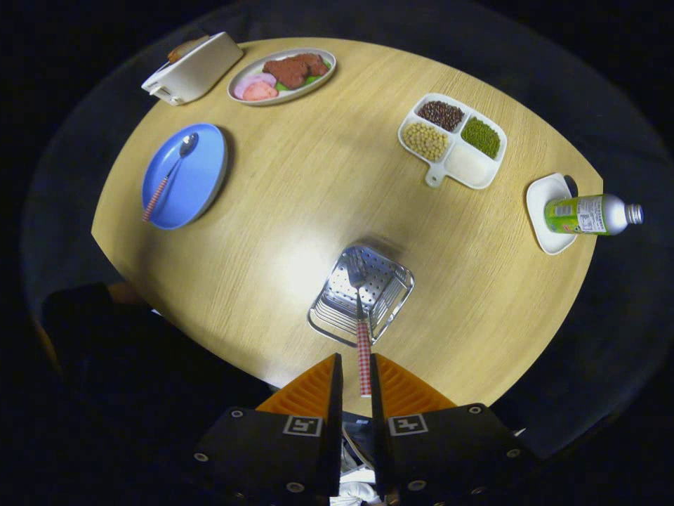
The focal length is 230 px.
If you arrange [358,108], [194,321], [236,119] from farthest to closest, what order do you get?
[194,321] → [236,119] → [358,108]

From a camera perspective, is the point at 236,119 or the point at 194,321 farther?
the point at 194,321

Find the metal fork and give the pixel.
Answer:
[362, 329]

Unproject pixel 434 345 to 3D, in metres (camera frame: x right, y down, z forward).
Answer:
(0.144, 0.159, 0.297)

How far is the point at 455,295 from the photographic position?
28.1cm

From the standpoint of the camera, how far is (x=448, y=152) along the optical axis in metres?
0.251

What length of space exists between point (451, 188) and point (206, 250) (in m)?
0.374

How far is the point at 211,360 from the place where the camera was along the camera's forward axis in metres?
0.383

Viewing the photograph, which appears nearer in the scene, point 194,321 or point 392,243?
point 392,243

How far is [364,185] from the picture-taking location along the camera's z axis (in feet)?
0.932

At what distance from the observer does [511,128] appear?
0.763ft

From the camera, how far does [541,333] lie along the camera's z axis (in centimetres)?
25.6

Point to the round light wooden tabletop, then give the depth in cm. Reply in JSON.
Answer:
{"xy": [321, 203], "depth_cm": 29.6}

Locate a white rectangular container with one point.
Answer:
[195,69]

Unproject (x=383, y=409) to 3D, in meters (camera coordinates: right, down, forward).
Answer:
(0.017, 0.073, 0.072)

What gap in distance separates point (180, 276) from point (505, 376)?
634mm

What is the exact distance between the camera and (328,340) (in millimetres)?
318

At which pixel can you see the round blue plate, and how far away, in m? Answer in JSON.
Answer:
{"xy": [184, 176], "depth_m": 0.313}

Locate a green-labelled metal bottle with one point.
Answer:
[592, 214]

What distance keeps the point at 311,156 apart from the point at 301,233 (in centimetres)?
12.4

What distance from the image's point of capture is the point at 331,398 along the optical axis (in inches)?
3.30

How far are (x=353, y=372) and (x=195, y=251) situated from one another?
0.342 meters

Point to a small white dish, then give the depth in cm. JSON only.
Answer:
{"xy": [539, 198], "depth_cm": 23.5}
